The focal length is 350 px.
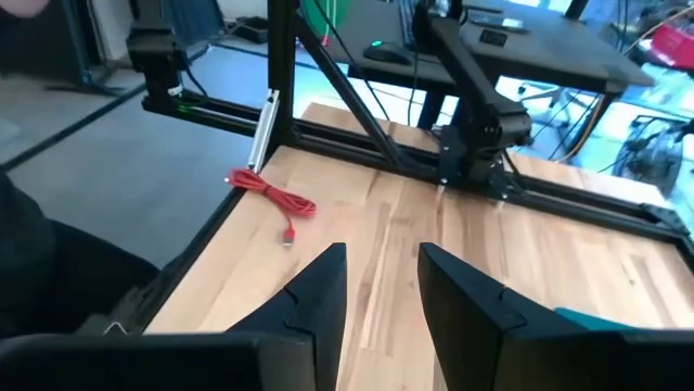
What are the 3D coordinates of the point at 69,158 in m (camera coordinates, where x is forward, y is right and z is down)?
(1.754, -1.432, -0.194)

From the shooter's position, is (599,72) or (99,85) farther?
(99,85)

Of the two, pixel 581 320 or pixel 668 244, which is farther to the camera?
pixel 668 244

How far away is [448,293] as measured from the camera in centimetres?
8.0

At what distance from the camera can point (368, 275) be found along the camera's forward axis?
47.1cm

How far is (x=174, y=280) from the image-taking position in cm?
42.1

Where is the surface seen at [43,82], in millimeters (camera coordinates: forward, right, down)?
(2233, -1990, -734)

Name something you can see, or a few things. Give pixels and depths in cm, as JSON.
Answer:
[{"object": "frame rail", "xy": [261, 130], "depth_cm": 58.9}]

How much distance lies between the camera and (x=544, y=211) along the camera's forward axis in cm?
62.3

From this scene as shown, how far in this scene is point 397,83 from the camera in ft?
2.903

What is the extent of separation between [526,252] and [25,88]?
9.521 feet

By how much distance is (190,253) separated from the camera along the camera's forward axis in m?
0.454

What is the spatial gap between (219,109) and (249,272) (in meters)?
0.398

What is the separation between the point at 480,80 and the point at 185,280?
527 millimetres

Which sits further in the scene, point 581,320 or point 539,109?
point 539,109

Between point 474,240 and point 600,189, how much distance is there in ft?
1.135

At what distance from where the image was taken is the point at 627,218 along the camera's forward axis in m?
0.617

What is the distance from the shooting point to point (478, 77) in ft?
1.907
